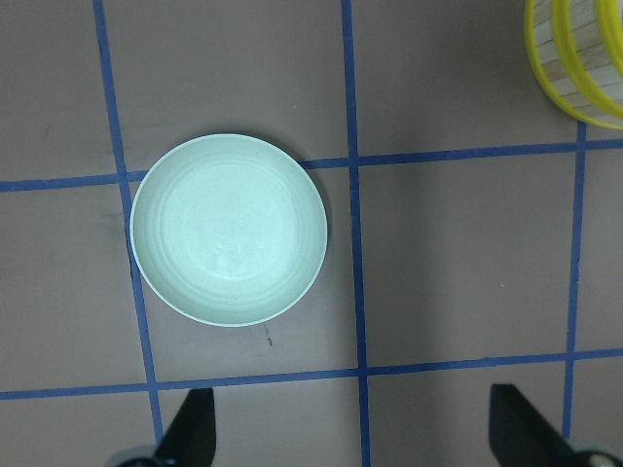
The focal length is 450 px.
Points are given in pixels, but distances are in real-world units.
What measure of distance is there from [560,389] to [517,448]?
48.1cm

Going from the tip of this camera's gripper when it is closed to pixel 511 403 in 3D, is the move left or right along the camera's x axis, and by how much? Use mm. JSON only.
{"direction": "right", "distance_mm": 46}

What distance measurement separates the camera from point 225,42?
45.1 centimetres

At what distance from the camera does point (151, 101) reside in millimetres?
460

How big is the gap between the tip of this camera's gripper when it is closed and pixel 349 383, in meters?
0.38

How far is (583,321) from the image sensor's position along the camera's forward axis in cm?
51.5

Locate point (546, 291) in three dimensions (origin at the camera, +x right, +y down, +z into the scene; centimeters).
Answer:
(26.0, 6.6, 50.8)

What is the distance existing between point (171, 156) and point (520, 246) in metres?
0.38

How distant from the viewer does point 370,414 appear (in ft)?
1.75

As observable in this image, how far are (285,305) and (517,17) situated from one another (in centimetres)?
37.8

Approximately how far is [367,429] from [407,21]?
45.5 centimetres

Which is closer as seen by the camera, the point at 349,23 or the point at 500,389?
the point at 500,389

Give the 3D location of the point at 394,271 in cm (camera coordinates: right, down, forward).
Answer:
(8.8, 4.4, 50.0)

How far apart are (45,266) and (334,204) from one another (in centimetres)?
32.1

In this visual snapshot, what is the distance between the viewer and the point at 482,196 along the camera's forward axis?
1.594ft

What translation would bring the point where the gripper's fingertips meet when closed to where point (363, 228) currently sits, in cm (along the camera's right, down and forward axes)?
(4.0, -6.3, 32.9)

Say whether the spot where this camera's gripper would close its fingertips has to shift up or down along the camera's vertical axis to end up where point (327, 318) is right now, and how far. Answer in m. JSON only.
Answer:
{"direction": "down", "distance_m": 0.039}

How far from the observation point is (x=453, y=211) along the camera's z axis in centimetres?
48.8

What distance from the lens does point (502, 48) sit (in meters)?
0.46

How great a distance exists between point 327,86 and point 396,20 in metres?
0.09

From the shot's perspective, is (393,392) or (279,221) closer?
(279,221)

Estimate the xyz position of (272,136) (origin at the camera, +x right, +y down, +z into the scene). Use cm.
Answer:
(-4.6, -10.0, 47.0)

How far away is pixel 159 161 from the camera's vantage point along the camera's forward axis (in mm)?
444

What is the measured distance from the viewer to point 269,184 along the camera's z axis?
47.5 centimetres

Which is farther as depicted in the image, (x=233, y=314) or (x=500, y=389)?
(x=233, y=314)

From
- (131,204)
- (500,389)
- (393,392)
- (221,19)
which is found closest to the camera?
(500,389)

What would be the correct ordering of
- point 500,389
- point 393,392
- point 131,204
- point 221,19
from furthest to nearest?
point 393,392
point 131,204
point 221,19
point 500,389
